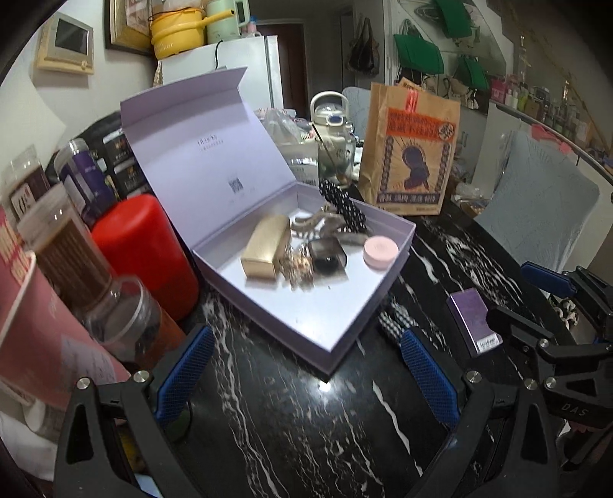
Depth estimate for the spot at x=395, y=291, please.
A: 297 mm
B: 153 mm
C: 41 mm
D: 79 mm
A
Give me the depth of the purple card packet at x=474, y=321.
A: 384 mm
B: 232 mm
B
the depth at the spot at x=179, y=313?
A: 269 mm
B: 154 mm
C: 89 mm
A
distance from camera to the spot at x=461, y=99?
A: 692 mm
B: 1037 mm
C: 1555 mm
C
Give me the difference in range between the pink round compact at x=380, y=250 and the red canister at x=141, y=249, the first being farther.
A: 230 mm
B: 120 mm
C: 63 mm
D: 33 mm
B
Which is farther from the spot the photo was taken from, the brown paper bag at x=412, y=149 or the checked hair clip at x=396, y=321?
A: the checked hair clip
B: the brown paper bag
B
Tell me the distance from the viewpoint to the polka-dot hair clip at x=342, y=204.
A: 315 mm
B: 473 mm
A
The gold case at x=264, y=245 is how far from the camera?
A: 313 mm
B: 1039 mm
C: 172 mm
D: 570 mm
A
